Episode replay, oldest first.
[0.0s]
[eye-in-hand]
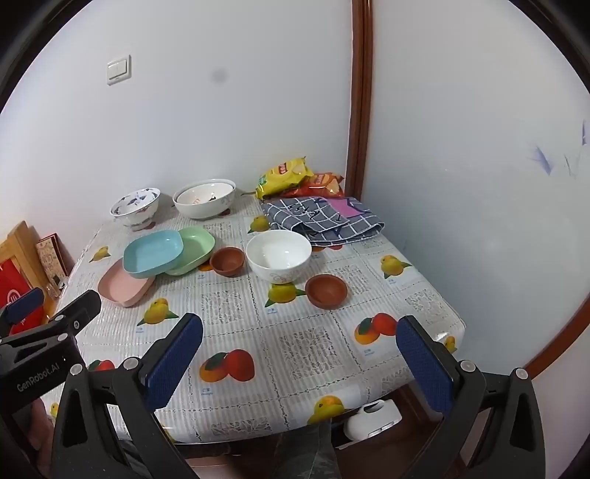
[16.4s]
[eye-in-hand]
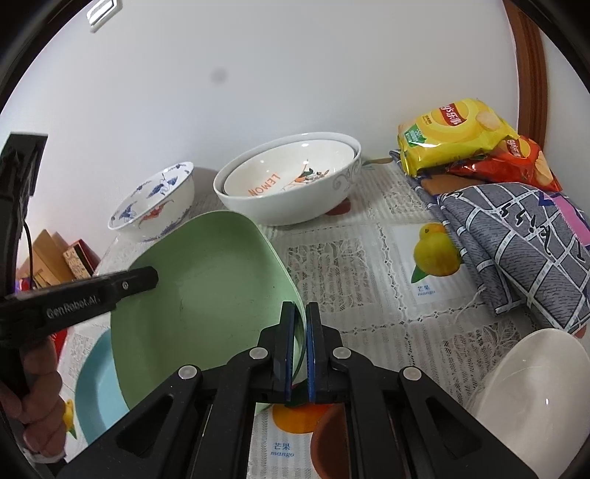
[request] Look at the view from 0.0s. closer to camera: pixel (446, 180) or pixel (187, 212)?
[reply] pixel (446, 180)
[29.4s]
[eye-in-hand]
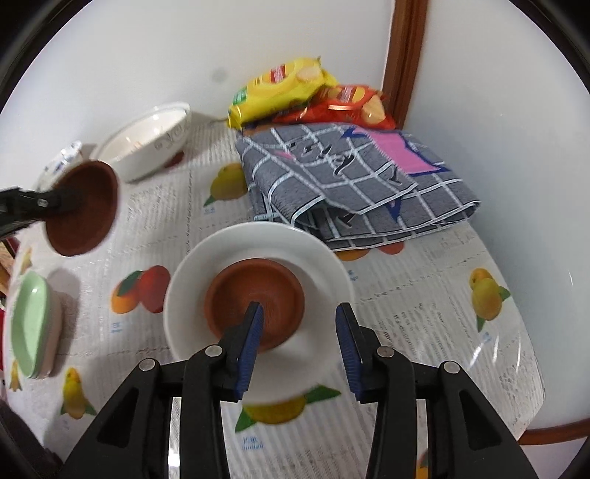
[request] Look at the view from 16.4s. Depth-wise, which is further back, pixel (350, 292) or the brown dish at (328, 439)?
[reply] pixel (350, 292)
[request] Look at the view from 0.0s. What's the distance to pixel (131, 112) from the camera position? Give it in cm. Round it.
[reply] 47 centimeters
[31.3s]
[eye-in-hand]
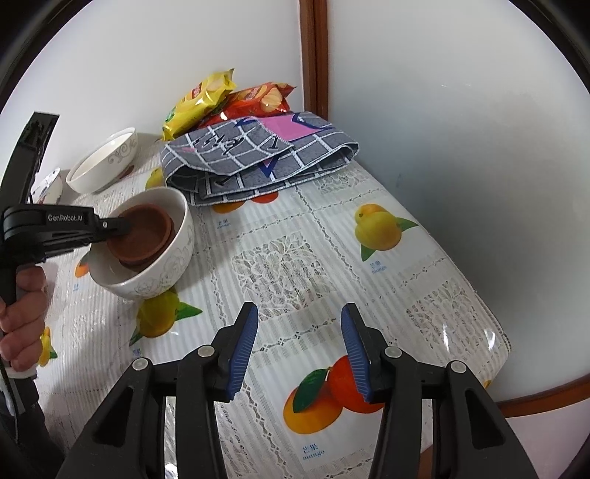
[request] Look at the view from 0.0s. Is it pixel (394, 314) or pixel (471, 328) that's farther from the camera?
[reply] pixel (471, 328)
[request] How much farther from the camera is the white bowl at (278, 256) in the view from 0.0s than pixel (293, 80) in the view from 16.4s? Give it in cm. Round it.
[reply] 18 centimeters
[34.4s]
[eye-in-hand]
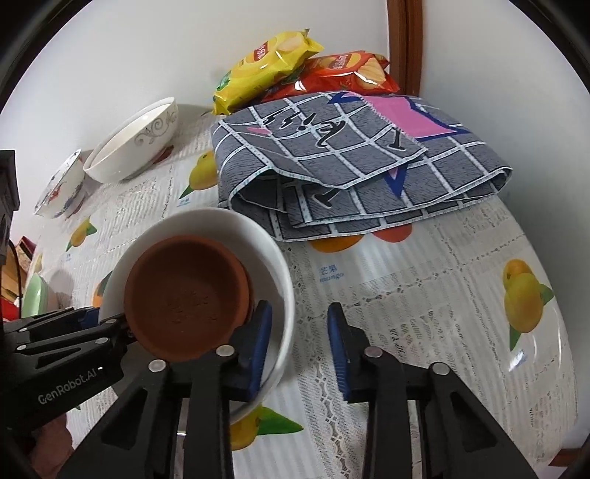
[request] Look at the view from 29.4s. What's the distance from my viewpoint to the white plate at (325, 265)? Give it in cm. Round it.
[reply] 16 centimeters
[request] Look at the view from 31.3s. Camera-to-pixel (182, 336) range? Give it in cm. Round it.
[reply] 17 centimeters
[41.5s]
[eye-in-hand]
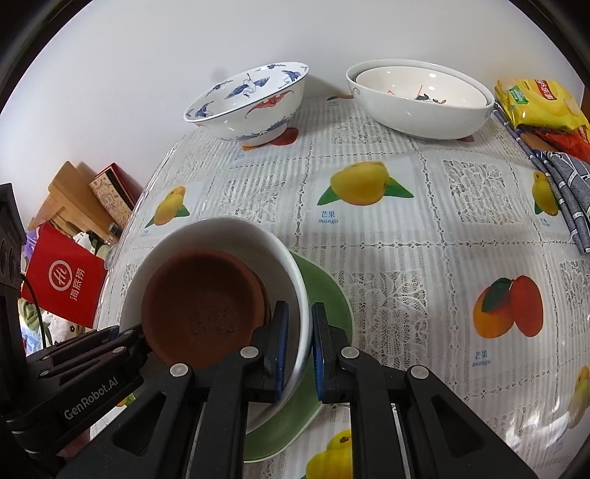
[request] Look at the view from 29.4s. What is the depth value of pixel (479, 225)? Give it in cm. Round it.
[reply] 35 centimeters
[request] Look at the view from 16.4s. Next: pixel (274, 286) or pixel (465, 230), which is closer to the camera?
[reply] pixel (274, 286)
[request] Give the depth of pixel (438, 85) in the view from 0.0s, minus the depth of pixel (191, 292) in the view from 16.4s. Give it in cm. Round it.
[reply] 22 centimeters
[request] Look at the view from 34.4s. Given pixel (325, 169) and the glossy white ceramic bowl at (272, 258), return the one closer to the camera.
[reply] the glossy white ceramic bowl at (272, 258)
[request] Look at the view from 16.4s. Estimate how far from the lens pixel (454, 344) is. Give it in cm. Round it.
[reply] 14 centimeters
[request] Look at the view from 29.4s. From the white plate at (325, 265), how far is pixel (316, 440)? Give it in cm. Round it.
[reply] 14 centimeters
